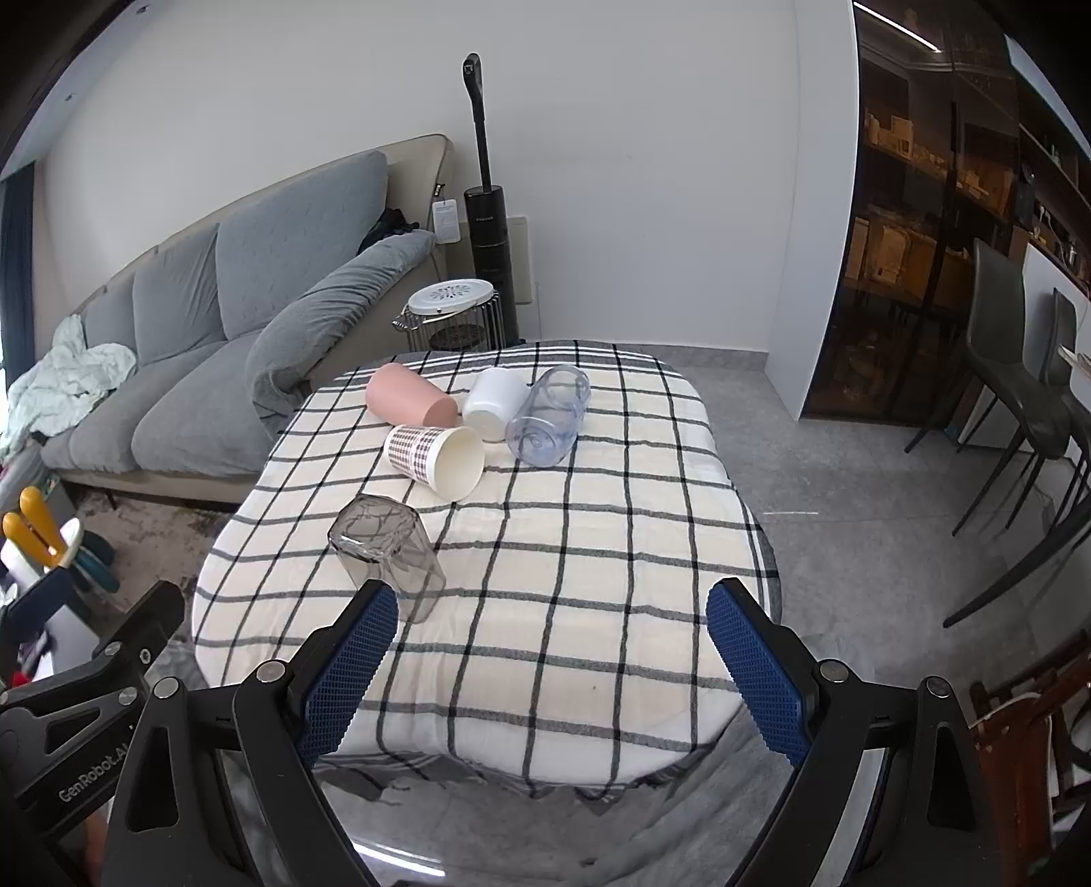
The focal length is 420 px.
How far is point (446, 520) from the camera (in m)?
0.392
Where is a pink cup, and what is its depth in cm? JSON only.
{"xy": [399, 396], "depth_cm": 45.9}
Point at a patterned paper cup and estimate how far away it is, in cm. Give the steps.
Position in the image: (444, 460)
Endpoints: (433, 490), (434, 427)
Size in the image = sqrt((434 - 433)^2 + (490 - 427)^2) = 63 px
Physical size: about 6.0 cm
Depth = focal length * physical size / size in the image = 420 * 6.0 / 63 = 40.0 cm
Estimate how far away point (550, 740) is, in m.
0.241
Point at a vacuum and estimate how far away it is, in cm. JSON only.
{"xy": [486, 213], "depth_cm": 96.6}
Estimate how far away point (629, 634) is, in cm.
30.0
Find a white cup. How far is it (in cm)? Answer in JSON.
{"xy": [498, 392], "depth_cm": 44.9}
